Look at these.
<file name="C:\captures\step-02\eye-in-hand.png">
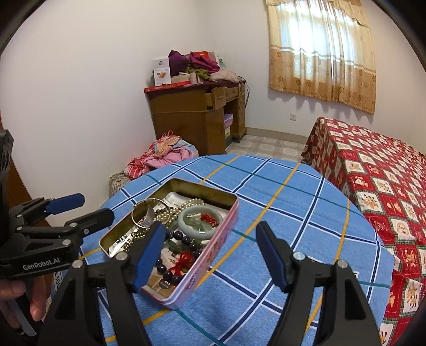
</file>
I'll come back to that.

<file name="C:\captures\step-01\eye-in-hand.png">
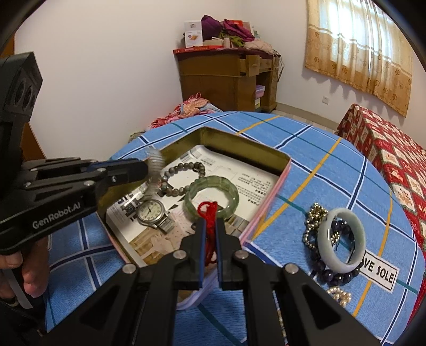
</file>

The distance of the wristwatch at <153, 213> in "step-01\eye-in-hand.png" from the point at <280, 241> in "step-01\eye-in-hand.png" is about 14.5 centimeters.
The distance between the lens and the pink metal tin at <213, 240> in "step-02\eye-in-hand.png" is 19.9 centimeters.
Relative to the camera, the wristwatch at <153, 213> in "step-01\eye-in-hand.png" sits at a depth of 17.9 centimeters.
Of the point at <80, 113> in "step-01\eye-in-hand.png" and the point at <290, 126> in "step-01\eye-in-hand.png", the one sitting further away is the point at <80, 113> in "step-01\eye-in-hand.png".
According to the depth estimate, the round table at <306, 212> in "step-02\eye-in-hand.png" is 25.7 centimeters from the camera.
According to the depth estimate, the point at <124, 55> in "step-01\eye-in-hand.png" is 72.8 centimeters from the camera.
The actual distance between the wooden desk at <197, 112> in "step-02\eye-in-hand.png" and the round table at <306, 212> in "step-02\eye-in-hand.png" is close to 110.1 centimeters.
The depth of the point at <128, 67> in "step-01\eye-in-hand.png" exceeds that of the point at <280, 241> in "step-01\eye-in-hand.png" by 65.9 centimeters.
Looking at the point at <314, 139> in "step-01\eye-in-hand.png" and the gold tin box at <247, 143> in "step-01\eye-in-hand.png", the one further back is the point at <314, 139> in "step-01\eye-in-hand.png".
